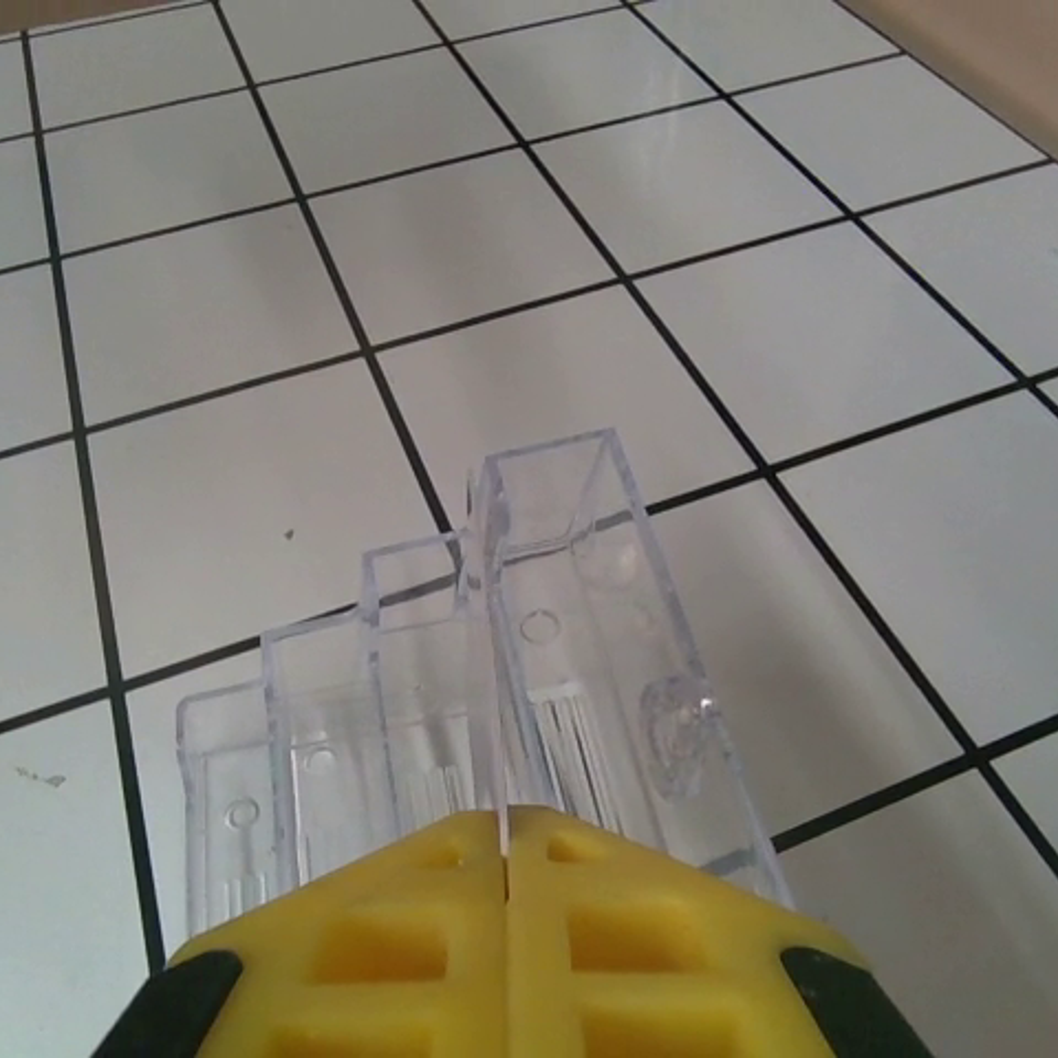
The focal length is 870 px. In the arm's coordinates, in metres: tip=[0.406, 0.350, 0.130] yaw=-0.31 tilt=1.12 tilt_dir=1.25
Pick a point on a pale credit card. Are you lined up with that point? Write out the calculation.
Pale credit card: at (505, 823)
Spot straight below the gripper: (494, 1032)
Error right in the picture ≈ 0.000 m
Error up in the picture ≈ 0.000 m
Picture right, in the arm's axes = (cos(yaw), sin(yaw)) = (cos(-0.31), sin(-0.31)) = (0.952, -0.305)
Picture up, in the arm's axes = (-sin(yaw), cos(yaw)) = (0.305, 0.952)
Move = error right * picture right + error up * picture up = 0.000 * (0.952, -0.305) + 0.000 * (0.305, 0.952) = (0.000, 0.000) m
Goal = tip + move = (0.406, 0.350) + (0.000, 0.000) = (0.406, 0.350) m
Length of the move = sqrt(0.000^2 + 0.000^2) = 0.000 m
Lined up (within 0.02 m)? 0.000 < 0.02, so yes
